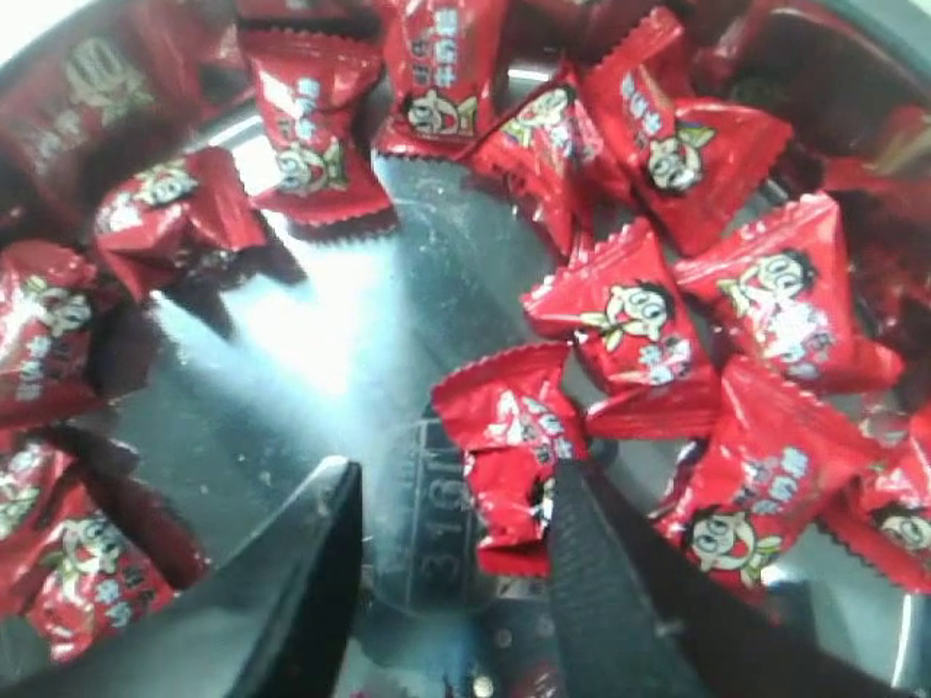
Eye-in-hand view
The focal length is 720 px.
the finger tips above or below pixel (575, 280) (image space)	below
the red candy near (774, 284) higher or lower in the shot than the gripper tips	higher
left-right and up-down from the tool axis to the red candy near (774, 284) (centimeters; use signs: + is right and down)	(5.7, -3.2)
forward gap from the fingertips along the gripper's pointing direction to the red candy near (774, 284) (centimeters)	2.2
